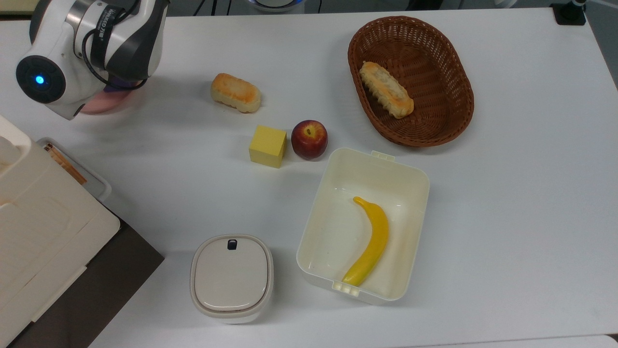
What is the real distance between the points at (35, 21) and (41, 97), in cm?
11.4
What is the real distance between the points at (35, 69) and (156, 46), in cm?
17.0
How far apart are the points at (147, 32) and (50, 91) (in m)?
0.165
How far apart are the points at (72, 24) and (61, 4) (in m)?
0.031
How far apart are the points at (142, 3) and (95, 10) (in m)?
0.068
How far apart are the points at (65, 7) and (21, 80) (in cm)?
12.4
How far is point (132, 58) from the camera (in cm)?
65.5
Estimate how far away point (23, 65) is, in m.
0.610
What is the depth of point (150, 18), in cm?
66.3
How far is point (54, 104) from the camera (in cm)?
64.6
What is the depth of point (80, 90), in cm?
66.7
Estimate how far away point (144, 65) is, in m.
0.671
